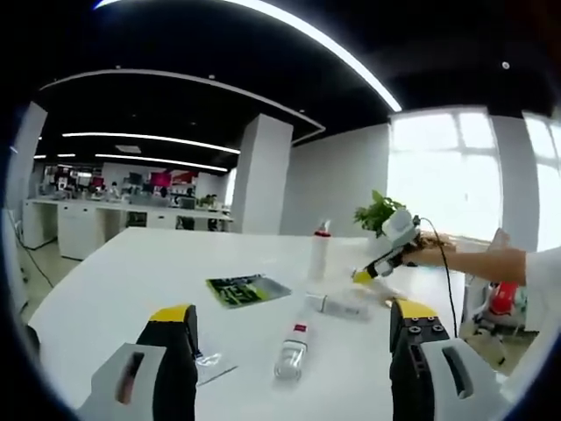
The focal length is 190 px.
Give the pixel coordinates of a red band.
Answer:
[301, 328]

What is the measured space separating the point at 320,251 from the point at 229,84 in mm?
2677

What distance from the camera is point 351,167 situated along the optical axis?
2.864 m

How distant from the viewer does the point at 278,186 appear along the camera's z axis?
3.117 m

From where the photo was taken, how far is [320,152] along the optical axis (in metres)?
3.513

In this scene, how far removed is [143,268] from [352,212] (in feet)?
9.217

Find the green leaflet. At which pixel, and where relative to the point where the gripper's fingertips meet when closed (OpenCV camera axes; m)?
(245, 290), offset (-0.089, 0.095, 0.238)

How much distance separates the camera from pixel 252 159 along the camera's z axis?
2.819 meters

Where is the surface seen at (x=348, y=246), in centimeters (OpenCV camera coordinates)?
(37.7, 16.7, 114.4)

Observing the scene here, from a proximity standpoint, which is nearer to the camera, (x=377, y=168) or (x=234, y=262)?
(x=234, y=262)

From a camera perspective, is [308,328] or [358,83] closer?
[308,328]

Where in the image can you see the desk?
[105, 281]

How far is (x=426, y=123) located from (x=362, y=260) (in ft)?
8.041

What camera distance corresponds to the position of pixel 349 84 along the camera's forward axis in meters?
1.922

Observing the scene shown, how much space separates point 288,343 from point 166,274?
0.333 meters

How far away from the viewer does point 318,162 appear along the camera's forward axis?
138.95 inches

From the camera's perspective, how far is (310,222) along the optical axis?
11.642ft

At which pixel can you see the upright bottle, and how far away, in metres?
(321, 253), 0.498 metres

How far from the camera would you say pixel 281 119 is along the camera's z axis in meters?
3.072

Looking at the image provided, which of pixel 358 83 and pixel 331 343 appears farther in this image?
pixel 358 83

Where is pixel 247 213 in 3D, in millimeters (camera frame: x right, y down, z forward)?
(-659, -114, 2879)

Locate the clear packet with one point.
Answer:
[210, 364]
